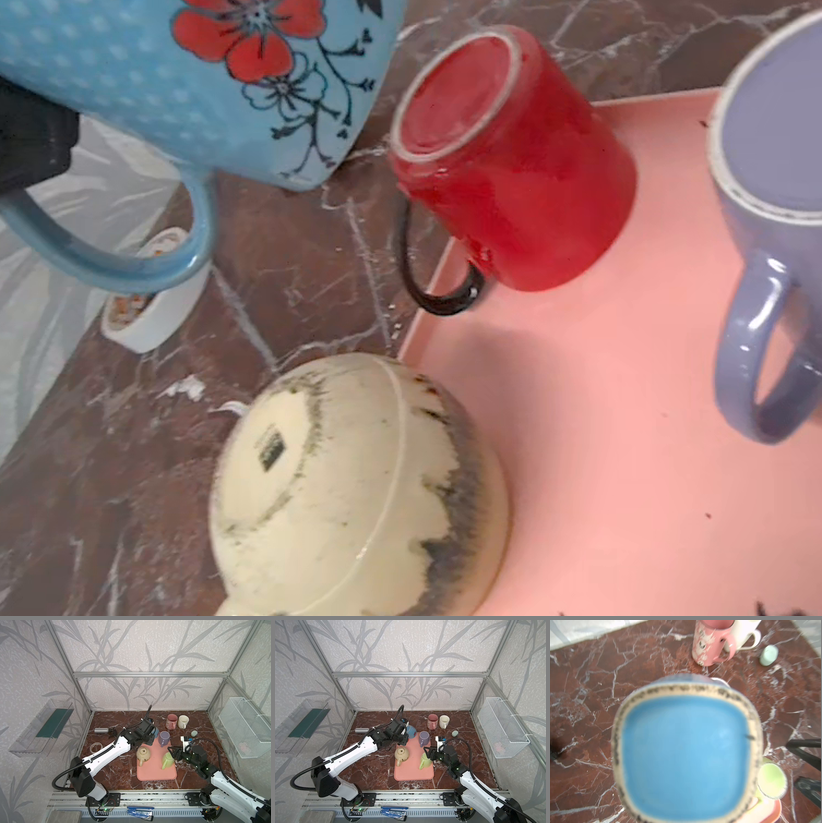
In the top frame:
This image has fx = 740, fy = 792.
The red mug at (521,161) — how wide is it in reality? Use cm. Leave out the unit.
9.5
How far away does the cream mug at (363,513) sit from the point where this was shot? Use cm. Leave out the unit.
23.9
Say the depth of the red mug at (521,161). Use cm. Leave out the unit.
30.0
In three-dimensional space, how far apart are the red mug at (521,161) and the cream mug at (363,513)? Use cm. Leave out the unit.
13.7
